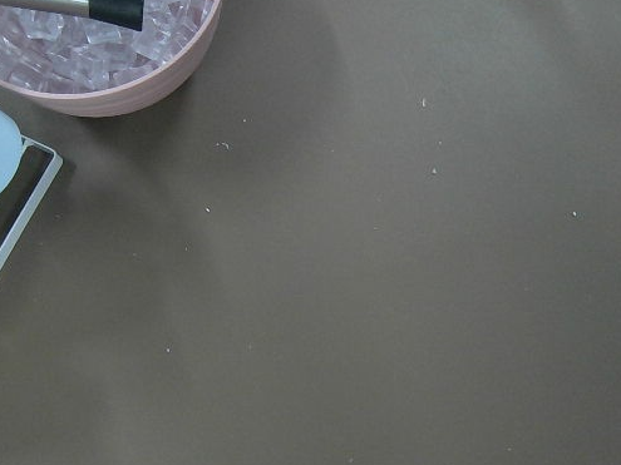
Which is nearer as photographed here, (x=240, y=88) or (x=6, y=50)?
(x=6, y=50)

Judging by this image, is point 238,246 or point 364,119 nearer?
point 238,246

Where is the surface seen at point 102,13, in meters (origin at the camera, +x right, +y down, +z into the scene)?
(-0.143, -0.151, 0.403)

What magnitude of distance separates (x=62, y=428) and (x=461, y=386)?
0.289 metres

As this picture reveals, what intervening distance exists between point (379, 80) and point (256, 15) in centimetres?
11.8

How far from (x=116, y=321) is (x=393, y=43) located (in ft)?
1.045

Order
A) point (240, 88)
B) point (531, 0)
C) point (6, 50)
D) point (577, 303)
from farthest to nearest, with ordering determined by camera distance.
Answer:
point (531, 0), point (240, 88), point (577, 303), point (6, 50)

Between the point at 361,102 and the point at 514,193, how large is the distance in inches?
5.61

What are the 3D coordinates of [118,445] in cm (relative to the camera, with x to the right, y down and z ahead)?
(-13.6, 15.1, 40.5)

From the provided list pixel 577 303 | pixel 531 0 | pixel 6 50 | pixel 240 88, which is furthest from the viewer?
pixel 531 0

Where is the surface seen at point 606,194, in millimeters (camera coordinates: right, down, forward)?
(235, -30, 472)

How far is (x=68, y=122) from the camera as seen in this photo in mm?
468

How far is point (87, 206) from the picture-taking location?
17.72 inches

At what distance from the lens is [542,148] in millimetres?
480

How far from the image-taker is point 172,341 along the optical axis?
426 mm

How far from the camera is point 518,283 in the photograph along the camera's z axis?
44.9 centimetres

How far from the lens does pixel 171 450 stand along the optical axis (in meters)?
0.405

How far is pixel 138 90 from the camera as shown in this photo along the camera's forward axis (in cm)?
39.6

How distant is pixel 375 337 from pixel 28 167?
299mm

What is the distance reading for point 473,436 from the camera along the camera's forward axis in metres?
0.418

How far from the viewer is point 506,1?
514mm

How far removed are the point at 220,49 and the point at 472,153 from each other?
8.82 inches

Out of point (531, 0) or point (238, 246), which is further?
point (531, 0)
